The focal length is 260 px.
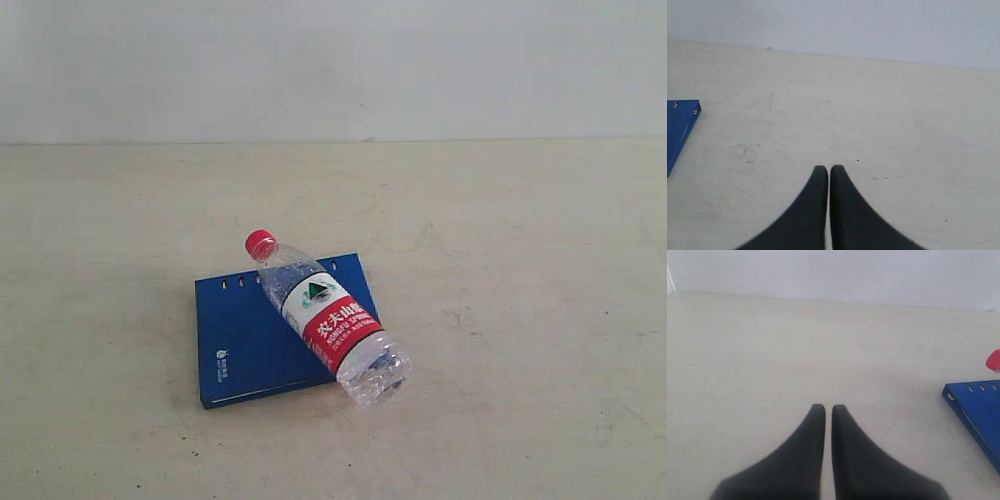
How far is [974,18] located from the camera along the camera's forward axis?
1.887 ft

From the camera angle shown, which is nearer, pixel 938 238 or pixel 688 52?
pixel 938 238

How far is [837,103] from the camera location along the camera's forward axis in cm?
49.1

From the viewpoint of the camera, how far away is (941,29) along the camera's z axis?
23.57 inches

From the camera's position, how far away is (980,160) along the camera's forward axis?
1.280 ft

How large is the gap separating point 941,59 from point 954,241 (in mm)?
477

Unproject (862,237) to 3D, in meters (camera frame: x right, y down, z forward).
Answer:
(0.007, 0.028, 0.066)

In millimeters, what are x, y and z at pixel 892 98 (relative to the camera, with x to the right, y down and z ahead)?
(119, -54, 518)

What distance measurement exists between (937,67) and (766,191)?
521mm

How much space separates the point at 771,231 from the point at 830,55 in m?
0.63

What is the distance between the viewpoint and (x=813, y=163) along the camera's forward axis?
14.42 inches

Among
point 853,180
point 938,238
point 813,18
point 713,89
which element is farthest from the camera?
point 813,18

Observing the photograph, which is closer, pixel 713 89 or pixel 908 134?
pixel 908 134

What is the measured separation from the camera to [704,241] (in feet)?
0.90

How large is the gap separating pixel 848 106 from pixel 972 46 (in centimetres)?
36.0

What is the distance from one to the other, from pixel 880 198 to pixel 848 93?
0.25 m

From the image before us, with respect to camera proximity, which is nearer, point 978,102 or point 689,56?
point 978,102

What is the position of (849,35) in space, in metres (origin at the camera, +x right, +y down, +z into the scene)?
(0.039, -0.220, 0.631)

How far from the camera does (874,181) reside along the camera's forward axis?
347mm

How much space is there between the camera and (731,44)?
68.0 cm

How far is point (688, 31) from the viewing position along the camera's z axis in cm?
67.0

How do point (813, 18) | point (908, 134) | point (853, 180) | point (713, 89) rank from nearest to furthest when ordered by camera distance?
point (853, 180), point (908, 134), point (713, 89), point (813, 18)

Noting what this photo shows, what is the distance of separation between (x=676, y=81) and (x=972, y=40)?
65.5 cm
